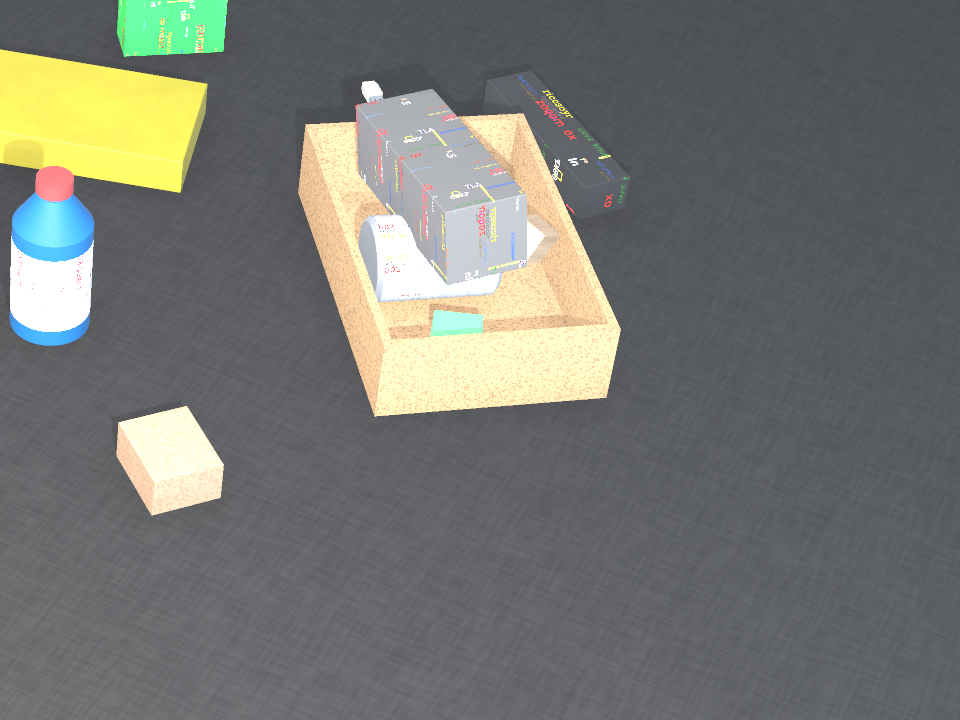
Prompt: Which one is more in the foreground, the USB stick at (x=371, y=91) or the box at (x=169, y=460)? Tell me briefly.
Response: The box is nearer.

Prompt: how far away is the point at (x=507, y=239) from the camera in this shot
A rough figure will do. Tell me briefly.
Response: Depth: 2.3 m.

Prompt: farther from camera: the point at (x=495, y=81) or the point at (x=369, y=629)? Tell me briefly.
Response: The farther one is the point at (x=495, y=81).

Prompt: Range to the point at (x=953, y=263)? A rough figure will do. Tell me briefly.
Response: Maybe 2.5 m.

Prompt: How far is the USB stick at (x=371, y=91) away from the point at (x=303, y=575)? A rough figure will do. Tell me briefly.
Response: roughly 0.6 m

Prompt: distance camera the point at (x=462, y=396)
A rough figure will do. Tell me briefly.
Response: That's 2.3 m.

